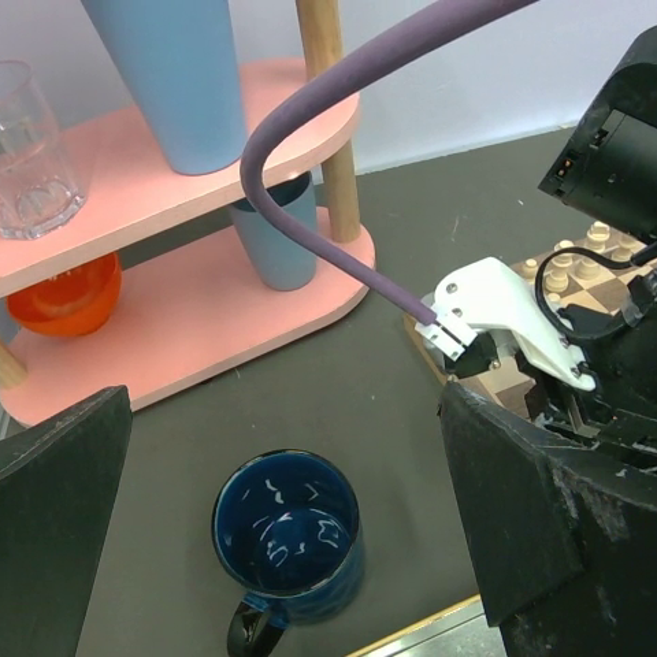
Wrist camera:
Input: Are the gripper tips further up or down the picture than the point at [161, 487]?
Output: up
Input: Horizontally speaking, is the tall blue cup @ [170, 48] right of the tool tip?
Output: no
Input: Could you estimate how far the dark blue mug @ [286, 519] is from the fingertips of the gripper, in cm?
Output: around 25.5 centimetres
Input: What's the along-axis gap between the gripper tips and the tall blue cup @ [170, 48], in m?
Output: around 0.235 metres
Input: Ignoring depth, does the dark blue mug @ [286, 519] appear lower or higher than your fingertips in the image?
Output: lower
